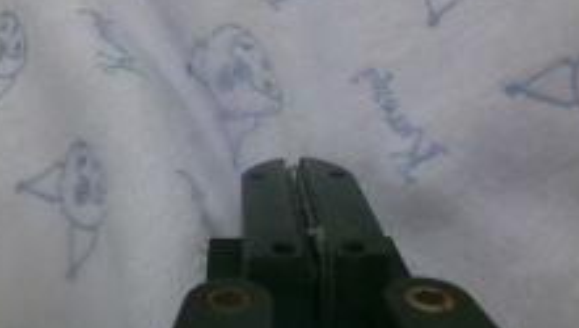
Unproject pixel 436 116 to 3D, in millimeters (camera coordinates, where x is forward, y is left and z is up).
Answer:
(108, -27, 9)

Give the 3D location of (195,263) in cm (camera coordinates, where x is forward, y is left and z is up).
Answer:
(9.7, 1.6, -1.7)

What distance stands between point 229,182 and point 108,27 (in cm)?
5.2

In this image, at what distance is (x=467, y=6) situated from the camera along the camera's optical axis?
0.117 m

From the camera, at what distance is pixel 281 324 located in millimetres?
80

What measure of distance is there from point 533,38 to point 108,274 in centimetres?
9.2

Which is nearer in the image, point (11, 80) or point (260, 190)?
point (260, 190)

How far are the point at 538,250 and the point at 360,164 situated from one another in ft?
0.112

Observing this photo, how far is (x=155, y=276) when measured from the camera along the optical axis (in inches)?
3.81

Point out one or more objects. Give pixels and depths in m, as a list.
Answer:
- towel (14, 122): 0.130 m

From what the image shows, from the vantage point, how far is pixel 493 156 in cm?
10.3

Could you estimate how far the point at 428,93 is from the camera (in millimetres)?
111

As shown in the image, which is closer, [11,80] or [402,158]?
[402,158]

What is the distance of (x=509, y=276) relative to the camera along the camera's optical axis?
0.100 meters

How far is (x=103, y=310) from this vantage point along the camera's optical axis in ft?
0.352

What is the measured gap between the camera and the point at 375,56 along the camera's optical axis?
0.119 meters

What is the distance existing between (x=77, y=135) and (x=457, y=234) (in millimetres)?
80

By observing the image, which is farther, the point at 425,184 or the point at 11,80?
the point at 11,80
